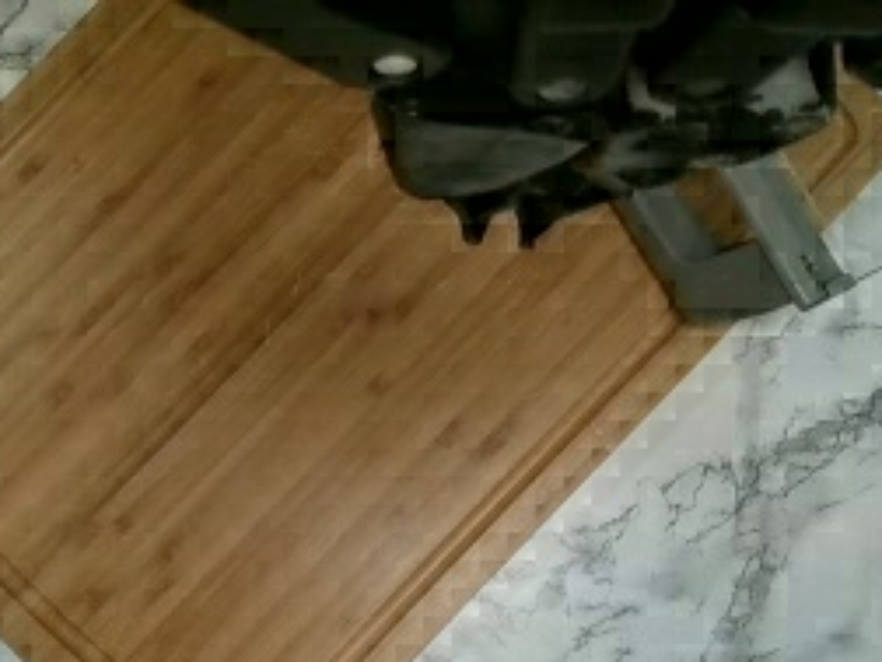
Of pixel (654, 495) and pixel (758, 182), pixel (654, 495) is lower.
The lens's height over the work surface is 46.0 centimetres.
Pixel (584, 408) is 1.6 centimetres above the work surface.
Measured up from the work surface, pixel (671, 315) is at 1.6 centimetres.
